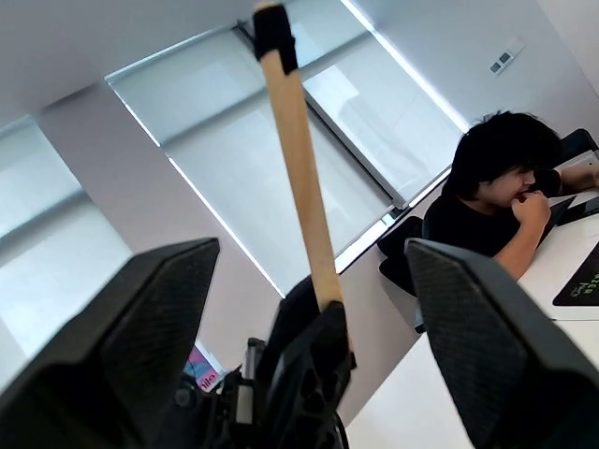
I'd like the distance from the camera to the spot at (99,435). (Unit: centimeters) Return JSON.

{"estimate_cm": 5.6}

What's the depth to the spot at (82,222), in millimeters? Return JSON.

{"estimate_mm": 1664}

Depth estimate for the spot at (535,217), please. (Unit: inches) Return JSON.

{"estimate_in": 29.6}

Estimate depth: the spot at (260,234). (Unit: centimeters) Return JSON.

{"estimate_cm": 190.7}

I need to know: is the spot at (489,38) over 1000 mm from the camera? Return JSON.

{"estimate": true}

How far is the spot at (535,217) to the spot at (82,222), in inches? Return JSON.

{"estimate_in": 83.4}

